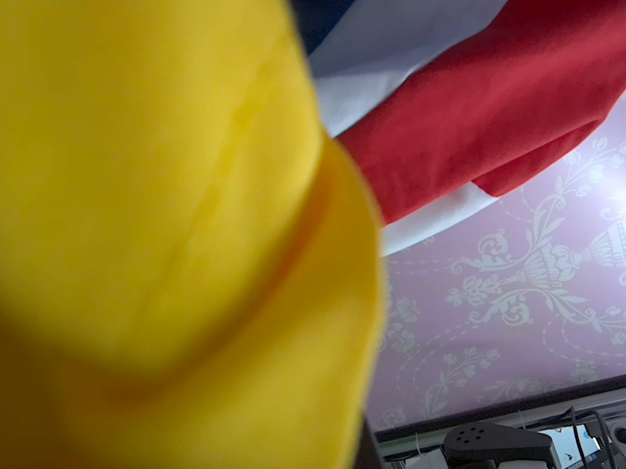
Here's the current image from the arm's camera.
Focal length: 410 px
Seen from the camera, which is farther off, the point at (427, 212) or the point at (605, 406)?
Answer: The point at (605, 406)
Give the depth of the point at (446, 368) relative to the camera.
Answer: 30.8in
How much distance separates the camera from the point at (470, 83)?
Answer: 5.6in
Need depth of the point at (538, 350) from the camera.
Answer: 28.7in
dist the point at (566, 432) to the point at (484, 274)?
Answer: 12.2in
